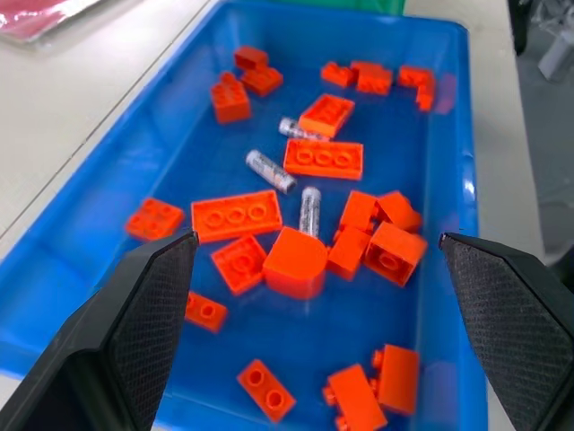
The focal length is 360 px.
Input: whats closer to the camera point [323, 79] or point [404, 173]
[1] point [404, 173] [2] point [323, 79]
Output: 1
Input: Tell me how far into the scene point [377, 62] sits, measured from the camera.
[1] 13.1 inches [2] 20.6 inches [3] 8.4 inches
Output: 1
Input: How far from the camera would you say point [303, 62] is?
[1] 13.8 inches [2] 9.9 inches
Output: 1
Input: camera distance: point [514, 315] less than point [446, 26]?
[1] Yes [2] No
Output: 1
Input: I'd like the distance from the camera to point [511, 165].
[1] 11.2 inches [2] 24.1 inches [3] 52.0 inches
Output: 1
